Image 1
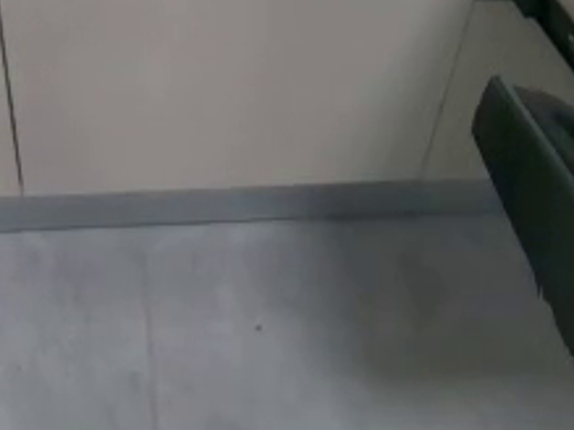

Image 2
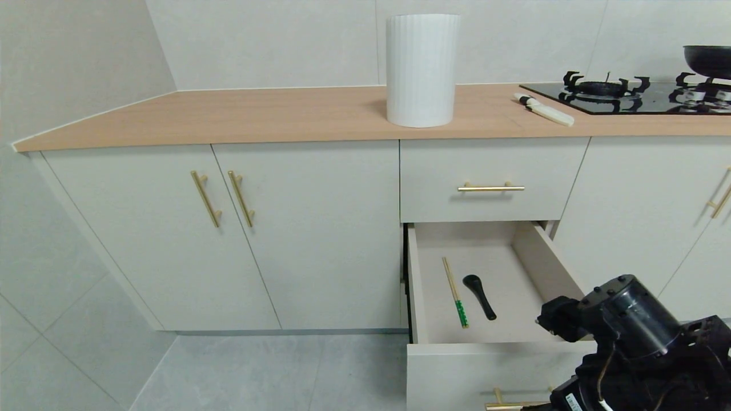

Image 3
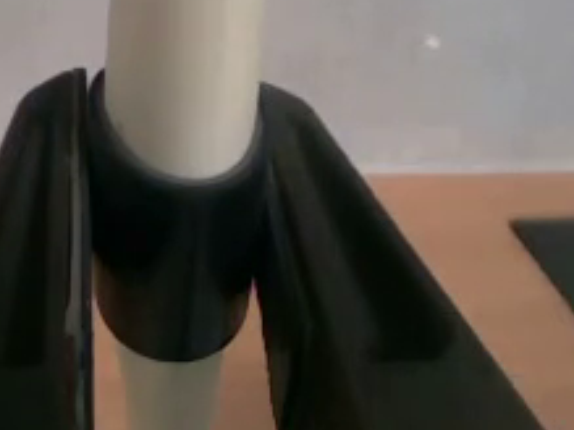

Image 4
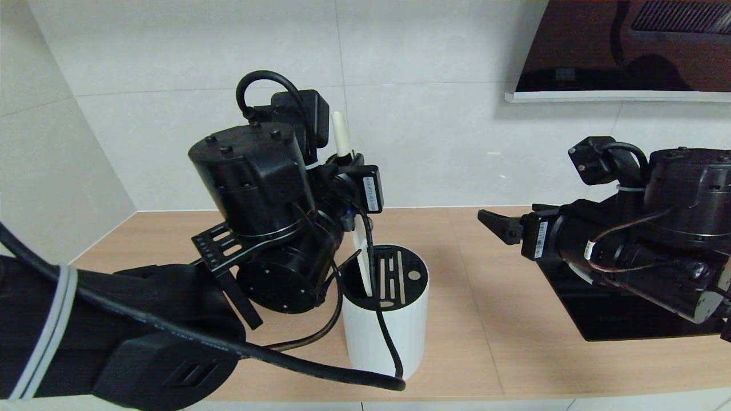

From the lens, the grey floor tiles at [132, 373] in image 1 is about 87 cm away.
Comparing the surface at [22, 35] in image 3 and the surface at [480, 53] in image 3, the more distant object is the surface at [480, 53] in image 3.
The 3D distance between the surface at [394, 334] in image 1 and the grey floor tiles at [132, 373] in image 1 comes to 28 cm.
